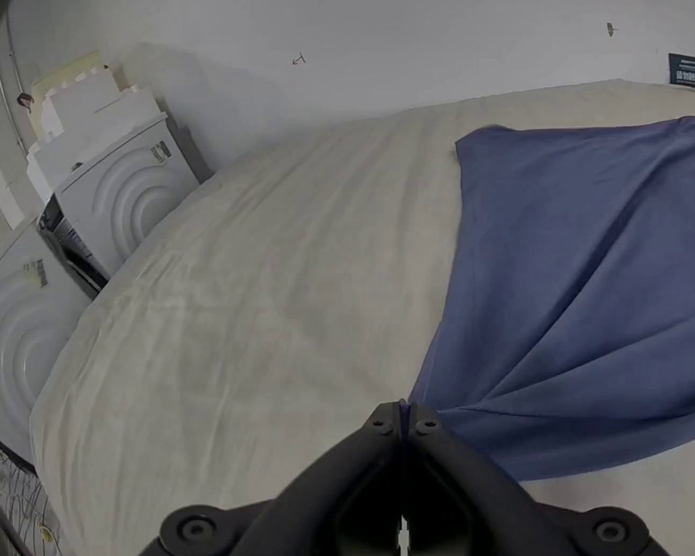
(1) how much further is the spot at [283, 105] than the spot at [309, 476] from the cam
Give it in cm. Tell me briefly.
Solution: The spot at [283, 105] sits 89.9 cm further back.
(2) distance from camera to the spot at [564, 365]? Give it in cm. Tell me briefly.
Solution: The camera is 14.1 cm from the spot at [564, 365].
(3) Is the spot at [200, 419] nearer to the point the photo was taken from than the spot at [328, 112]?
Solution: Yep.
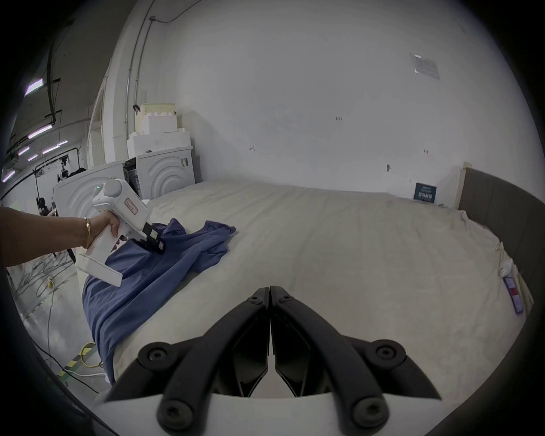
(4) how much further is the spot at [387, 163] than the spot at [381, 312] from the cam
Give it in cm. Tell me briefly.
Solution: The spot at [387, 163] sits 59.5 cm further back.
(5) distance from camera to the spot at [203, 162]? Give it in cm. Tell me briefly.
Solution: The camera is 143.5 cm from the spot at [203, 162].
(6) Is the spot at [346, 272] nearer to the point the photo was taken from than the spot at [263, 187]?
Solution: Yep.
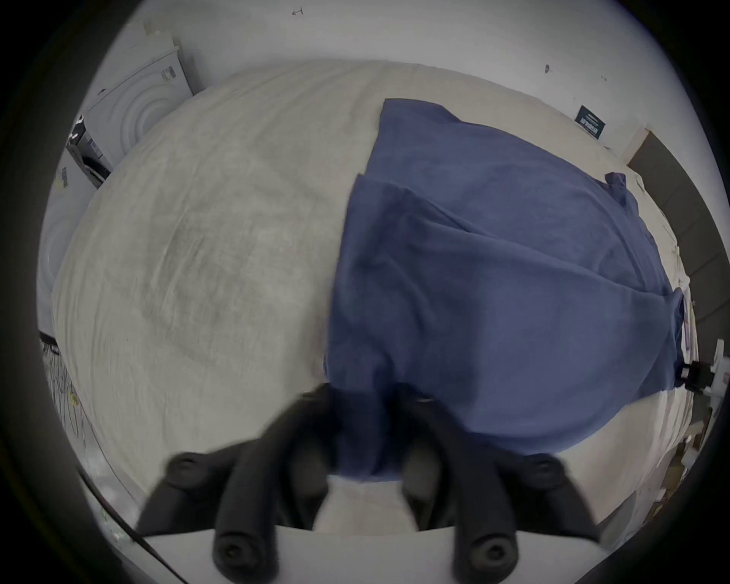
(7) how much further is the spot at [325, 123] than the spot at [410, 189] from the cam
Give it in cm. Tell me briefly.
Solution: The spot at [325, 123] sits 5.4 cm further back.
(8) distance from camera to the spot at [254, 389]? Give it in cm. Tell me briefly.
Solution: The camera is 10.9 cm from the spot at [254, 389].
(9) Is the spot at [448, 395] nearer to the point the photo was taken from than the spot at [307, 229]?
Solution: Yep.
